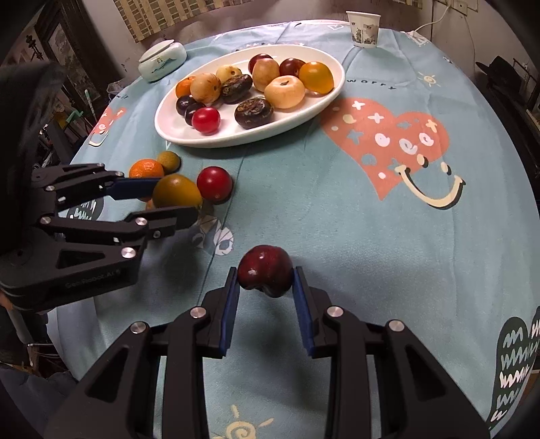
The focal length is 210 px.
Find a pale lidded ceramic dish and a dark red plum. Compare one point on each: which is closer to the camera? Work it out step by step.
Pale lidded ceramic dish: at (163, 59), depth ≈ 34.3 cm
Dark red plum: at (265, 270), depth ≈ 10.7 cm
Depths: 10.7 < 34.3
Answer: dark red plum
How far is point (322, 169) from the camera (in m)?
0.175
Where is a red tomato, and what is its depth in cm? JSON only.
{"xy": [215, 183], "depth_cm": 16.6}
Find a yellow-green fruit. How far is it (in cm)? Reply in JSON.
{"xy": [177, 191], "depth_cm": 14.2}
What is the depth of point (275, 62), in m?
0.199
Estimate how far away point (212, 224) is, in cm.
17.7
